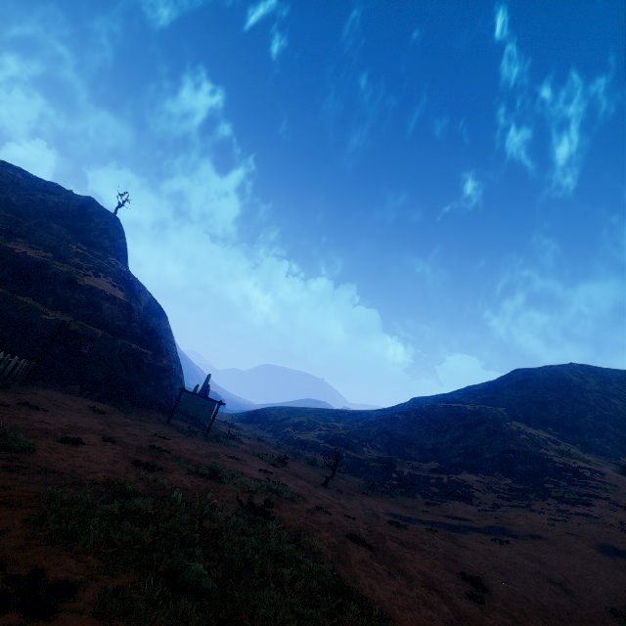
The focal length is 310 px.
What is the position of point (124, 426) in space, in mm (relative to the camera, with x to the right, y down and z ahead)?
(-7585, 4591, 12609)

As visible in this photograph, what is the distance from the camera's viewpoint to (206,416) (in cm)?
1875

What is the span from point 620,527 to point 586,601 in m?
8.65

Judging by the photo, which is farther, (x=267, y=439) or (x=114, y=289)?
(x=267, y=439)

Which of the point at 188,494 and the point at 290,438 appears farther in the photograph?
the point at 290,438

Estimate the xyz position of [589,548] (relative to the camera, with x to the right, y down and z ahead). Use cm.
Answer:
(1086, 925, 1230)

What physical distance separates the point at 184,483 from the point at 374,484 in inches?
635

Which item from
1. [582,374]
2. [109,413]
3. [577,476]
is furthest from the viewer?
[582,374]

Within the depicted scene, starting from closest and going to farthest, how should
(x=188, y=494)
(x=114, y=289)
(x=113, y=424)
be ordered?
(x=188, y=494) < (x=113, y=424) < (x=114, y=289)

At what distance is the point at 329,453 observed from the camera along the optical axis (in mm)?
29906

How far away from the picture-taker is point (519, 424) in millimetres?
32344

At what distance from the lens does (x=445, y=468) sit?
83.5ft

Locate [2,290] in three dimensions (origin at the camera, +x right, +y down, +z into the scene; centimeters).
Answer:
(-1645, -117, 1658)

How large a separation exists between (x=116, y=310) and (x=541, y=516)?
2918 centimetres

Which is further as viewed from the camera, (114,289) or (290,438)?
(290,438)

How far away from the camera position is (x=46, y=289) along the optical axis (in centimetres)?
2030

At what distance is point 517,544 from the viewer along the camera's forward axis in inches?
474

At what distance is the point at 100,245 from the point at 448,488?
143 feet

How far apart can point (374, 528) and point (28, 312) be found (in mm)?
19520

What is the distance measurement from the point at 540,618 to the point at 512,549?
4905 millimetres

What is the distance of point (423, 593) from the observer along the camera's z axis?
635 cm

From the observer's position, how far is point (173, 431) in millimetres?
16375

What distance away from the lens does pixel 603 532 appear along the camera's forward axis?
13.8m
